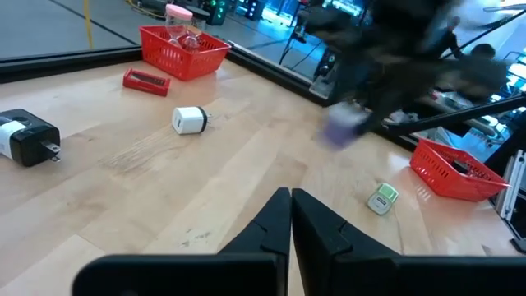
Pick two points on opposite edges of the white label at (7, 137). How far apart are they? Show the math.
Actual size ≈ 2.8 cm
Edges: (1, 152), (15, 121)
Apparent size = √((15 - 1)² + (152 - 121)²) = 34 px
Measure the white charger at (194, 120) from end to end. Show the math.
Actual size ≈ 4.5 cm
Edges: (172, 120), (208, 120)
Apparent size = 208 - 172 = 36 px
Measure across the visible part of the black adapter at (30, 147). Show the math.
Actual size ≈ 4.6 cm
Edges: (30, 113), (30, 166)
Apparent size = 166 - 113 = 53 px
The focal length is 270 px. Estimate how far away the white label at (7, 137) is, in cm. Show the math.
Depth = focal length · actual size / apparent size = 270 · 2.8 / 34 = 22.2 cm
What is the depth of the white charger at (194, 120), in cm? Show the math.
Depth = focal length · actual size / apparent size = 270 · 4.5 / 36 = 33.8 cm
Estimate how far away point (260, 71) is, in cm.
64.7
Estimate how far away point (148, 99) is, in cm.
37.7
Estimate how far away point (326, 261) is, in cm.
6.4
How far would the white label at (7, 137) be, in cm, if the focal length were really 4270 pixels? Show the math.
Depth = focal length · actual size / apparent size = 4270 · 2.8 / 34 = 351.6 cm
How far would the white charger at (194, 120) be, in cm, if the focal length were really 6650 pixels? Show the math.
Depth = focal length · actual size / apparent size = 6650 · 4.5 / 36 = 831.2 cm
